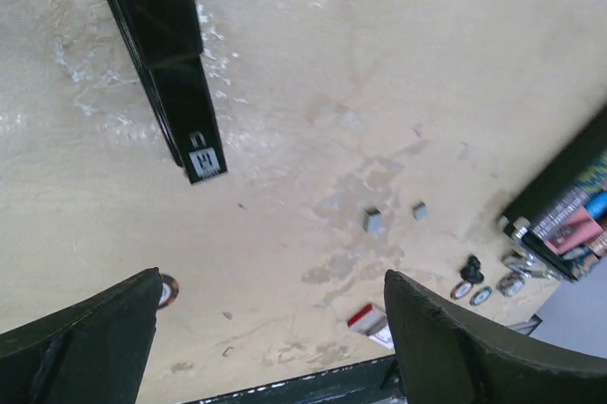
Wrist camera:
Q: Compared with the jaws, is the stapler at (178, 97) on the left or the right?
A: left
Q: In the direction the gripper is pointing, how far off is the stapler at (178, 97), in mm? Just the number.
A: 76
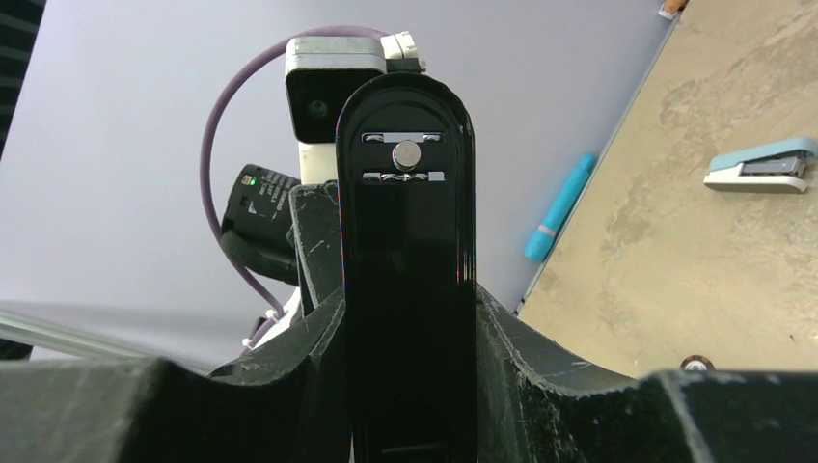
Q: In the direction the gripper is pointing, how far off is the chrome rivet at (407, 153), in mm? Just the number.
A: 10
